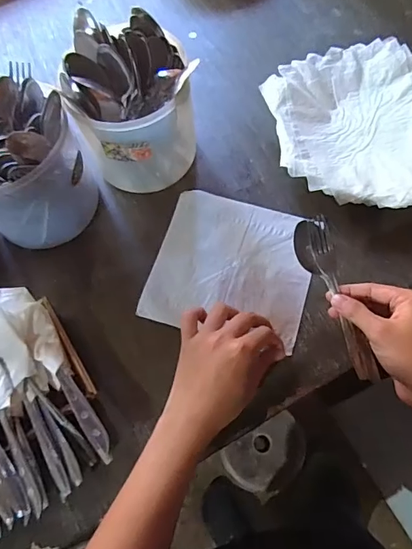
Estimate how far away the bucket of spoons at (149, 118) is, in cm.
51.5
